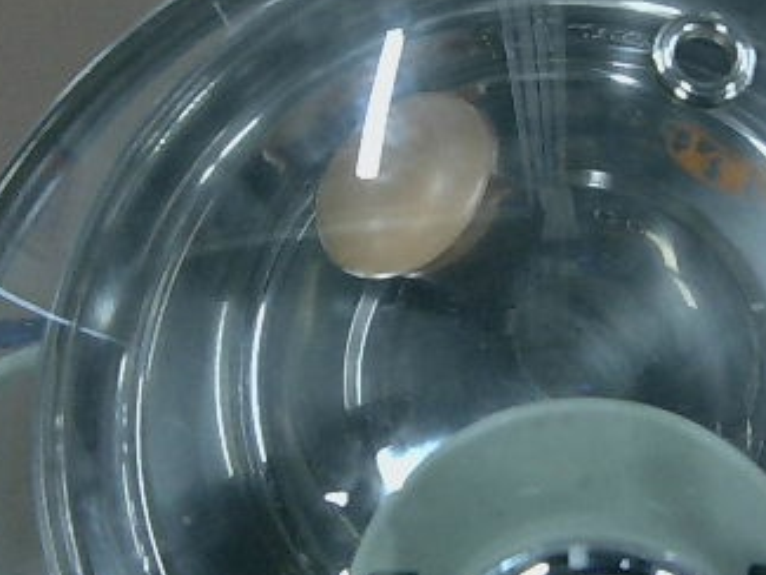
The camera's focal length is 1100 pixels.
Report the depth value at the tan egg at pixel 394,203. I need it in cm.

About 28.6 cm.

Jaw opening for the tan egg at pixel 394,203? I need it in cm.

About 5.7 cm.

